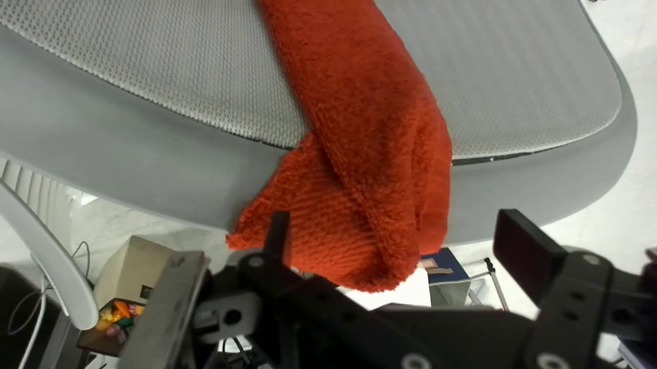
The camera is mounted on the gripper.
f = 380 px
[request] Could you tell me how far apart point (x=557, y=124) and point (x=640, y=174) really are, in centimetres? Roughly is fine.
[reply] 183
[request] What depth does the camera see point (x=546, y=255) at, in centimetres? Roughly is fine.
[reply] 13
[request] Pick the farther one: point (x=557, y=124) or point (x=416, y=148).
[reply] point (x=557, y=124)
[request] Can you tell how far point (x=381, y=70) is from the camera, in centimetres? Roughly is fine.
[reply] 21
